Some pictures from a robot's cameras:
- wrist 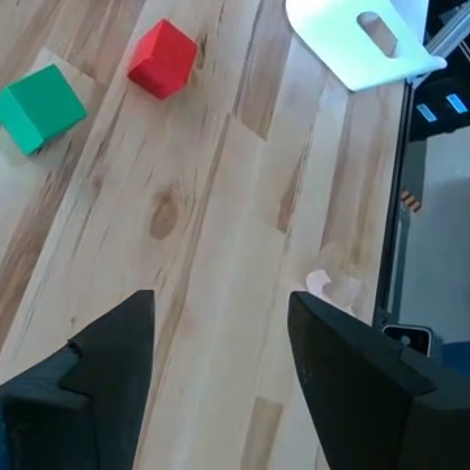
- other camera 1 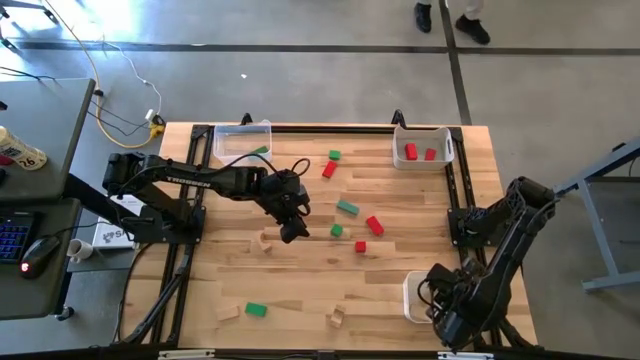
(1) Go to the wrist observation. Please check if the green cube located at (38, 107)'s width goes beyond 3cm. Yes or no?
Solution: Yes
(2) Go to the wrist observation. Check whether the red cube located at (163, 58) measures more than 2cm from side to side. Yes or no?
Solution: Yes
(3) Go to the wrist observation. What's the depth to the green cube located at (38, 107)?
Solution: It's 20.7cm away.
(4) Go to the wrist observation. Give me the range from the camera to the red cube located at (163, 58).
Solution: Approximately 25.6cm.
